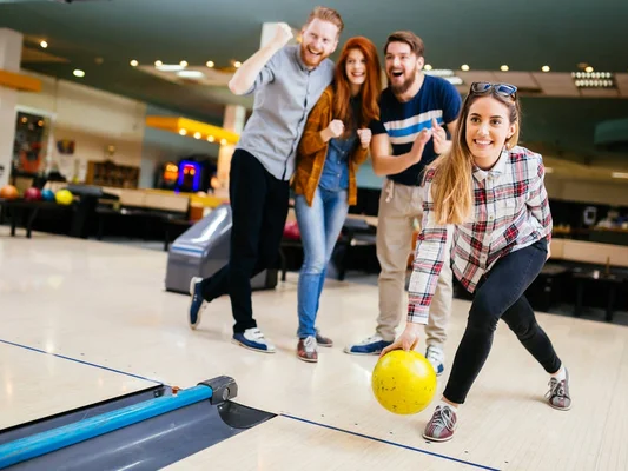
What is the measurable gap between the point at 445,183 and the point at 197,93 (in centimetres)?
1474

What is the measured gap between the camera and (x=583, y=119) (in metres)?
13.8

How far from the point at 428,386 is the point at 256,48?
9617mm

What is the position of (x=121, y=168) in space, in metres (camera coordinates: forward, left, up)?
(18.64, 5.46, 1.89)

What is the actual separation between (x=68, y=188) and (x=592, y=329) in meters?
7.41

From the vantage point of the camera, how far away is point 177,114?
20.2 metres

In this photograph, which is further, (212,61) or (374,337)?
(212,61)

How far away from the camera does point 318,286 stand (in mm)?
2920

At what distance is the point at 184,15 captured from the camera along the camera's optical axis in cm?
928

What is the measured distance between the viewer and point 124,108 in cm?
1850

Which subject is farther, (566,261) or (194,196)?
(194,196)

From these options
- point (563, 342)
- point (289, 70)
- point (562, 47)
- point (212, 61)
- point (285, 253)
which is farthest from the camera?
point (212, 61)

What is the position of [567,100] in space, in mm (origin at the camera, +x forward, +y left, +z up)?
(12237, -4737, 2522)

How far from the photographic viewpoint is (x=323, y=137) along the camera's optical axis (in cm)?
271

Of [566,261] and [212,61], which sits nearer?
[566,261]

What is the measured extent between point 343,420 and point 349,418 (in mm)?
39

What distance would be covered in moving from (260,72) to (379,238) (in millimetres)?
927

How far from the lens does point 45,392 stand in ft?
6.51

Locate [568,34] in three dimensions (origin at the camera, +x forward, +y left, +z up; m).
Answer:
(8.16, -3.17, 2.50)

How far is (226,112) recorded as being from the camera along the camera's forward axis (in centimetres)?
1665

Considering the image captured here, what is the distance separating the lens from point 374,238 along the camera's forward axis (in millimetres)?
9045

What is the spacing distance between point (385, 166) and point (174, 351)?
3.88 ft

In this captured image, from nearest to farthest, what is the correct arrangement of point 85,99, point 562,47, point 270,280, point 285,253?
point 270,280, point 285,253, point 562,47, point 85,99
